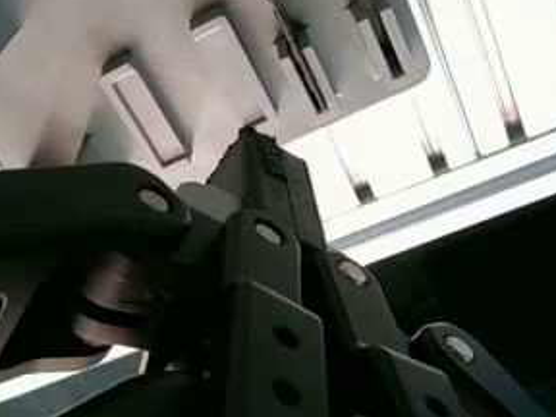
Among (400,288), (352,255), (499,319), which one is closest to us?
(352,255)

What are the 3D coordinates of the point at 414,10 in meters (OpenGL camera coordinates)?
(0.061, 0.089, -0.355)

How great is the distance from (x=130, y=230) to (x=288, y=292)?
2.5cm

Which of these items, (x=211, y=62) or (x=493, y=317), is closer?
(x=211, y=62)

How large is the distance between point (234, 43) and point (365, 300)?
0.767 ft

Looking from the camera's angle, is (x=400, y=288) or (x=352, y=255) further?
(x=400, y=288)

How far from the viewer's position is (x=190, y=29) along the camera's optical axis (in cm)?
34.5

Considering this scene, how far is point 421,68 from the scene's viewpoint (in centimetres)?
36.2

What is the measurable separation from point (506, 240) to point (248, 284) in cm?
134.0

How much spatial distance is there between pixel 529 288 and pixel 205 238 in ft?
4.045

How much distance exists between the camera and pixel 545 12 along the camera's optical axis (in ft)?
1.178

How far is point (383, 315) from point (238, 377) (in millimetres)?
44

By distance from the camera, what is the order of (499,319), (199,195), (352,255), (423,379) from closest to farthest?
(423,379)
(199,195)
(352,255)
(499,319)

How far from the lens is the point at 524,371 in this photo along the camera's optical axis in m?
1.174

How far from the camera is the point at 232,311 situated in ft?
0.320

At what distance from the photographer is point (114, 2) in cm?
33.7

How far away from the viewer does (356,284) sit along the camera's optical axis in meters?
0.129

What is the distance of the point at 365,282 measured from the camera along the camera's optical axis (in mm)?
132

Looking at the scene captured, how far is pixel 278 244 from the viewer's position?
0.411 feet

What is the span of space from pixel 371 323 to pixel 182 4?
0.251 meters

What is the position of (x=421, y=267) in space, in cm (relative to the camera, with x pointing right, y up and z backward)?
(26.1, -10.9, -143.0)

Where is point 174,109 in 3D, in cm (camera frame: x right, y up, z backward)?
(-5.0, 4.7, -36.4)

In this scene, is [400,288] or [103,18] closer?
[103,18]
